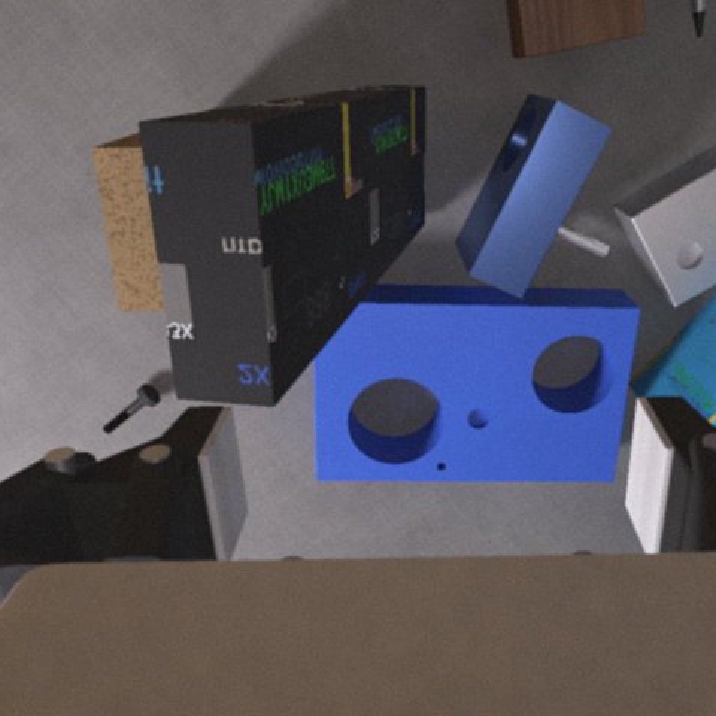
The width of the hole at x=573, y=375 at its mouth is 4.1cm.
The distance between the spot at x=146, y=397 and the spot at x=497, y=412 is 17.2cm.
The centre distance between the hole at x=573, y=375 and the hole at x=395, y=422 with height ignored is 8.8cm.
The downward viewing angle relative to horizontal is 68°.
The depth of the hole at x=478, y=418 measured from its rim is 0.4cm.
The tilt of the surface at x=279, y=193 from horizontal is 77°.
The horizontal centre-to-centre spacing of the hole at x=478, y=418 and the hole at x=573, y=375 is 5.0cm.
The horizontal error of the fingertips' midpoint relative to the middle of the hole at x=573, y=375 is 10.8cm.
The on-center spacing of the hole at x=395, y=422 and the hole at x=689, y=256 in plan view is 15.5cm.
